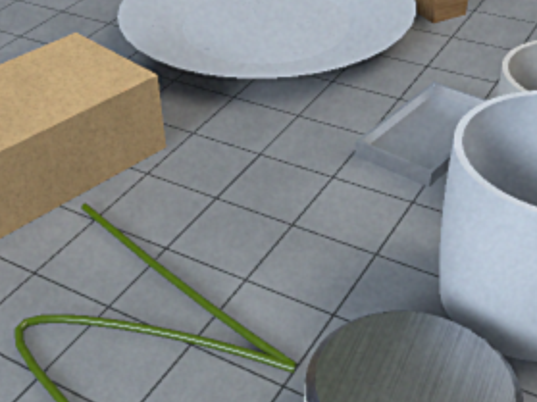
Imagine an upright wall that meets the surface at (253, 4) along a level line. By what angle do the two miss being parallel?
90°.
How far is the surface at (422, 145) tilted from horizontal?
0°.
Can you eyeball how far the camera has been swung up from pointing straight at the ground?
52°.
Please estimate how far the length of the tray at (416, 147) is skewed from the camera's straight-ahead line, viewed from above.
40°.
